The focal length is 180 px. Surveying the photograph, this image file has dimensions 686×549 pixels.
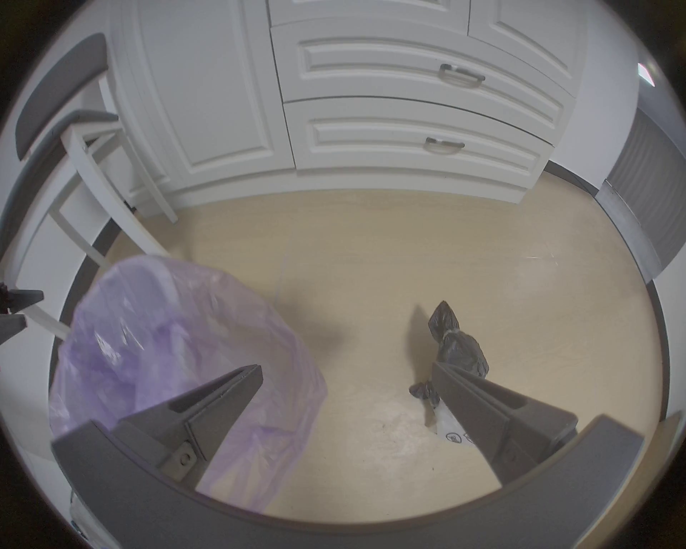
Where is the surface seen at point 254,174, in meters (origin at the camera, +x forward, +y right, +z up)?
(0.487, -0.268, 0.304)

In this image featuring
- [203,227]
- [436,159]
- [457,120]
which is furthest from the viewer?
[203,227]

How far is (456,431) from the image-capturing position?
180mm

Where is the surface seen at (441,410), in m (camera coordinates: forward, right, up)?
(0.204, 0.137, -0.188)

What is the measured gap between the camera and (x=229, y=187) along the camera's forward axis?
521 millimetres

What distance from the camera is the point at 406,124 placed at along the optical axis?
35.5cm

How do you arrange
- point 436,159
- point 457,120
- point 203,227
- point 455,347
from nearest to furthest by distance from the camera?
point 455,347 < point 457,120 < point 436,159 < point 203,227

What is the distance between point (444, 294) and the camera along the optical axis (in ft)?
1.130

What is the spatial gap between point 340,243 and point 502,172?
0.558 meters

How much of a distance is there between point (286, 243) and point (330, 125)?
305 millimetres

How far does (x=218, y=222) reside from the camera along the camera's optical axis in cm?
49.6

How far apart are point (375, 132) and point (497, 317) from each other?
1.637 feet

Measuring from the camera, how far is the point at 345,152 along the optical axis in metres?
0.431

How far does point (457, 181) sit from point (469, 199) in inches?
3.21

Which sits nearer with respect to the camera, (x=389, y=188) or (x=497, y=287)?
(x=497, y=287)

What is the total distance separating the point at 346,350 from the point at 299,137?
0.493 metres

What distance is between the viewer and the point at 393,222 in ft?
1.502

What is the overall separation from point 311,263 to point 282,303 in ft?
0.342

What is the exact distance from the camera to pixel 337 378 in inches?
10.81

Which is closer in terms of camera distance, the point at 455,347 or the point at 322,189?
the point at 455,347

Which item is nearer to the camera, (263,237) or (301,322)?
(301,322)

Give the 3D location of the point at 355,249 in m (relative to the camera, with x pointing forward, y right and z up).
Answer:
(0.414, 0.028, 0.057)

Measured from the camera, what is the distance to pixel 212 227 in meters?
0.485
